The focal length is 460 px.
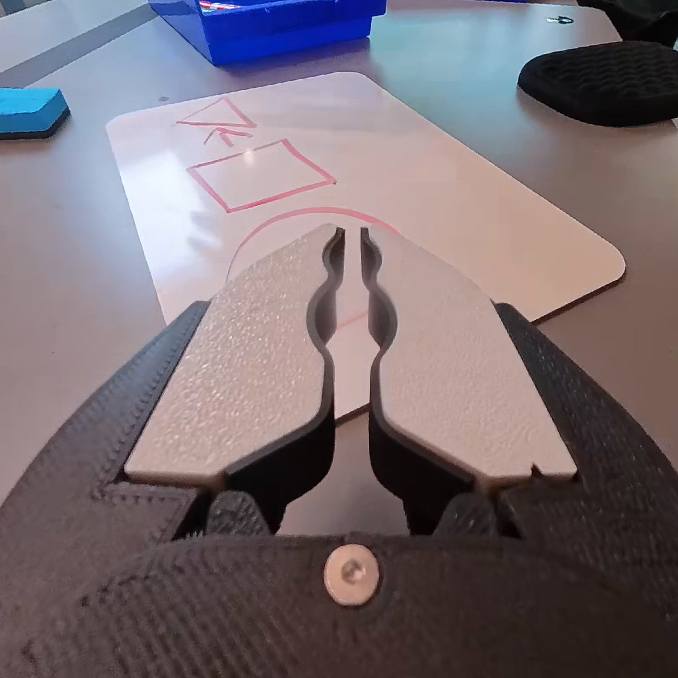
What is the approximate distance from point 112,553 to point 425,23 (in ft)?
2.06

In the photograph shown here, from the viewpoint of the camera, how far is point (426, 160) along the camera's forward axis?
306 mm

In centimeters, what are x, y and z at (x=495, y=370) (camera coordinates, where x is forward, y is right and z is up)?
(8.1, 2.8, -0.5)

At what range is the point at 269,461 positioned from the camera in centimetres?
7.1

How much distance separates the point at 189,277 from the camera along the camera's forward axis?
0.782 ft

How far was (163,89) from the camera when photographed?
39.0 cm

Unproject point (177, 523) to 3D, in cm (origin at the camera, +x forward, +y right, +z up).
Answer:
(6.4, -2.0, -2.2)

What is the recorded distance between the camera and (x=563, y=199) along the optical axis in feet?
0.90

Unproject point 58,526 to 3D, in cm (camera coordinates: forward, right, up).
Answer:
(6.4, -3.5, -2.2)

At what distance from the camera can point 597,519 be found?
6.3 cm

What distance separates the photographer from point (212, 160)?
310 millimetres

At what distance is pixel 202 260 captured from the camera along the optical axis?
24.6 cm

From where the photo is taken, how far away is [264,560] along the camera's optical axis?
0.06 meters
